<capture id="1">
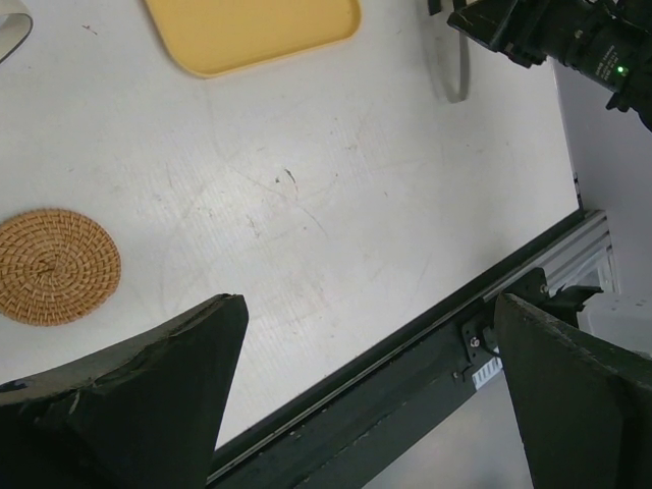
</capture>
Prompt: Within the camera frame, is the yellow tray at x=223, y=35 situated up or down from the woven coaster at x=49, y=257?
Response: up

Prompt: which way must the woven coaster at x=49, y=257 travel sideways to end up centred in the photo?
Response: right

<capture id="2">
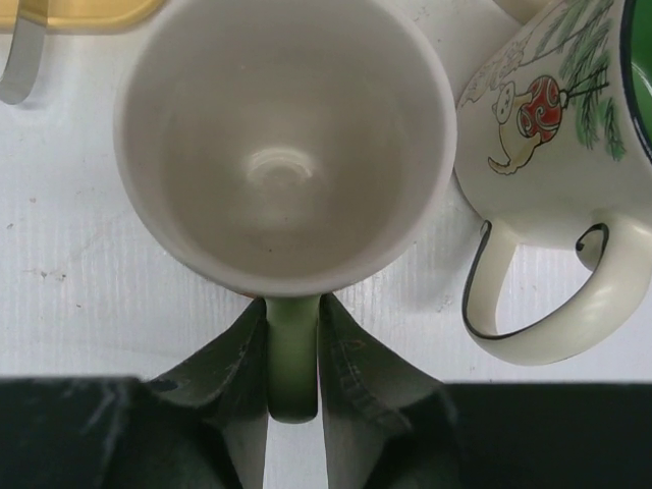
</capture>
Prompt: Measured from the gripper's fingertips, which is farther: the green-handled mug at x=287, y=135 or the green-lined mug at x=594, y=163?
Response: the green-lined mug

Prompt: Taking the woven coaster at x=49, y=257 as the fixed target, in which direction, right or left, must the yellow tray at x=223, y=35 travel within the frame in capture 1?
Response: left

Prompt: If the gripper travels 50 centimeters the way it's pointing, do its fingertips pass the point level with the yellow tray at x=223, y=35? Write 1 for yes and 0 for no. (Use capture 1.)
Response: 1

